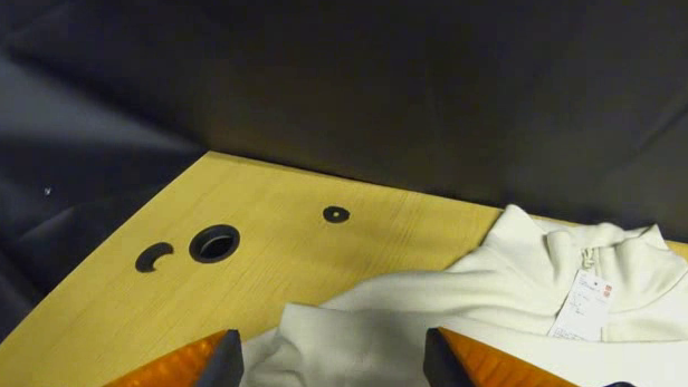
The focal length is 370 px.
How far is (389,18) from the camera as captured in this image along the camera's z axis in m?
0.175

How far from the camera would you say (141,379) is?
3.64 inches

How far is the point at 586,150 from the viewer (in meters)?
0.206

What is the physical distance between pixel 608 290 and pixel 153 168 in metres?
0.548

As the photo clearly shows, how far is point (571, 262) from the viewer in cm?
23.6

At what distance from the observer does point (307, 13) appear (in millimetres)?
187

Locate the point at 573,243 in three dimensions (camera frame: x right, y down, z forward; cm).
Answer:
(19.0, 4.8, 24.9)

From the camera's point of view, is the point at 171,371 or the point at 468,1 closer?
the point at 171,371

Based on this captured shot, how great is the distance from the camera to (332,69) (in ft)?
0.744

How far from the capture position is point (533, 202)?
0.937 ft

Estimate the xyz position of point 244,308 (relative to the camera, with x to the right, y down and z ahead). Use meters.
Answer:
(-0.083, 0.111, 0.279)

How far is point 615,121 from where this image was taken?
0.172 meters

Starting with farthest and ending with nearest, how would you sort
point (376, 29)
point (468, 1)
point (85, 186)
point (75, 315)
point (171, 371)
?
point (85, 186)
point (75, 315)
point (376, 29)
point (468, 1)
point (171, 371)

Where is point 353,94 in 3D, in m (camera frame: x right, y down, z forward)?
(0.007, -0.080, 0.245)

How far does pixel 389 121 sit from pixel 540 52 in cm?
12.8

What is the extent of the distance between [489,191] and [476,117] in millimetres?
99

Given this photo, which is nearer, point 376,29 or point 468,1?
point 468,1

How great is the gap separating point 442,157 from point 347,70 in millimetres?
112

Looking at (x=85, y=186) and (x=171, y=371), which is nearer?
(x=171, y=371)

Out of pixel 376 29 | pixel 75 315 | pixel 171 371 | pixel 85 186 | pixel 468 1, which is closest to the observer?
pixel 171 371

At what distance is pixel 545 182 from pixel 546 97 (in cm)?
9.9

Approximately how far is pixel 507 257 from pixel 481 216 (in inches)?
2.95

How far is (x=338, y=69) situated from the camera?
0.225 m
